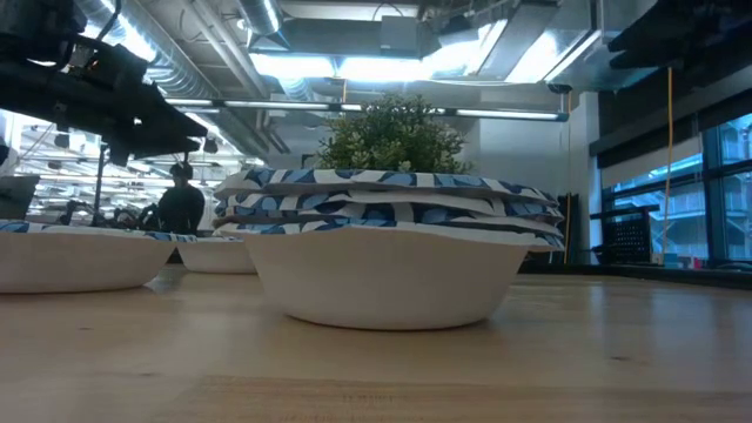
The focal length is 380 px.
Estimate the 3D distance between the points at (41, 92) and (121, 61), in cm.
9.5
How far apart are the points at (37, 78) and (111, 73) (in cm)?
6.6
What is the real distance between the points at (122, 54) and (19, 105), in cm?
12.3
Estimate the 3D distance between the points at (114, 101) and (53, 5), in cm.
13.6
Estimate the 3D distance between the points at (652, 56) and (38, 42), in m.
0.688
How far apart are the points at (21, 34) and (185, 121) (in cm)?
16.5
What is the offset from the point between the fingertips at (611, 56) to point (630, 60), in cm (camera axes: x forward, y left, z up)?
0.4, -2.6, -0.3
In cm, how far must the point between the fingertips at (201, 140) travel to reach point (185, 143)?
2.6
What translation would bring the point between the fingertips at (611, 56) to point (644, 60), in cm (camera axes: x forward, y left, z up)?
-0.3, -3.8, -0.5
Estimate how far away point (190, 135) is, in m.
0.472
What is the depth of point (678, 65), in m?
0.462
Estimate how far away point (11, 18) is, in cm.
39.0
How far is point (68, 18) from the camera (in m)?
0.419
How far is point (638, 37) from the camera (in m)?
0.431
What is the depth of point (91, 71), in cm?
42.9
